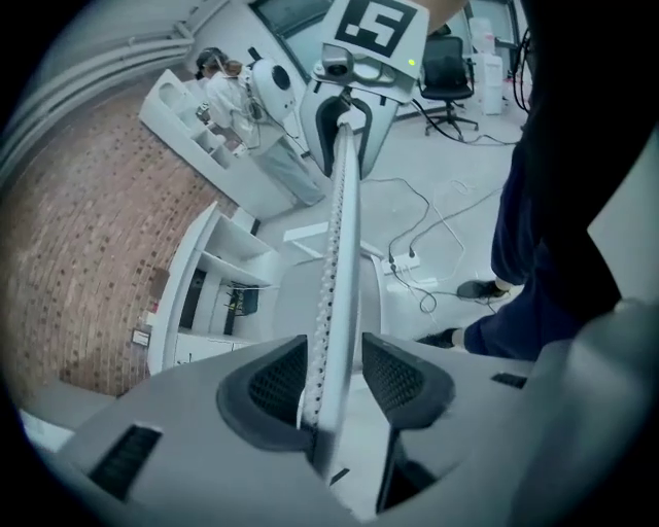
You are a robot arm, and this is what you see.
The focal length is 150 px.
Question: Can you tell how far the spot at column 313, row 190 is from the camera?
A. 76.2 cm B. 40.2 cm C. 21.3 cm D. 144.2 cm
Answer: D

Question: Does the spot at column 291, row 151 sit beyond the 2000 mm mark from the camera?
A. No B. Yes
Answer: A

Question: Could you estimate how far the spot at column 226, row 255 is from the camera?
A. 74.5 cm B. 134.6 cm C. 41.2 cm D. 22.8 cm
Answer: B

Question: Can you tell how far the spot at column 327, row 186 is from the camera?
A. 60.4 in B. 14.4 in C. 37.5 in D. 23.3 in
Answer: A

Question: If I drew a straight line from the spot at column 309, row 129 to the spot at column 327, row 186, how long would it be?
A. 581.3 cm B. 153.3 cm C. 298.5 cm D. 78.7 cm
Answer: B

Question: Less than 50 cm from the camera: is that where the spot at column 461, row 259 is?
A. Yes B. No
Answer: B

